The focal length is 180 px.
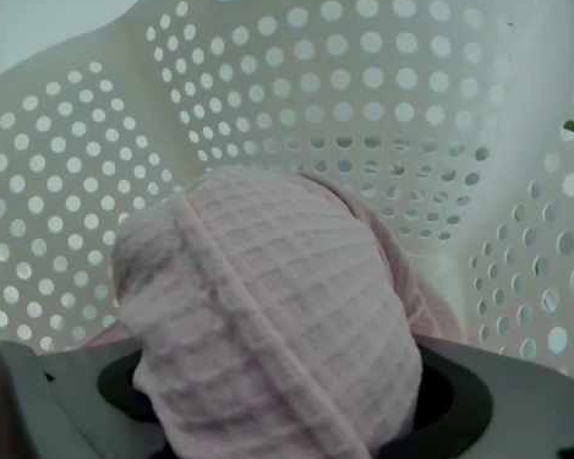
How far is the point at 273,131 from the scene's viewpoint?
11.73 inches

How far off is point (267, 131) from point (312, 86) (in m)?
0.10

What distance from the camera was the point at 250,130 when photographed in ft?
1.01

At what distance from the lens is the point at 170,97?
30.1cm

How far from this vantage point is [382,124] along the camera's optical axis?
0.23 meters

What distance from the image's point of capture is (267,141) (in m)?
0.31

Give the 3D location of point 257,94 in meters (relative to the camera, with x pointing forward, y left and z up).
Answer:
(0.266, 0.047, 0.222)

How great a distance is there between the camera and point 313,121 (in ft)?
0.88

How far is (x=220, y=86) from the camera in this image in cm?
26.8

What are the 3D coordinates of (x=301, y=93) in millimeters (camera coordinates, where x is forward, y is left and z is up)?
(249, -23, 209)

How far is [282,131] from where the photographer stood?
0.29 meters

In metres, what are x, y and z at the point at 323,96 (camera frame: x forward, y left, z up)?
(0.243, -0.055, 0.200)

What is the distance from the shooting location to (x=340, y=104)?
0.794ft
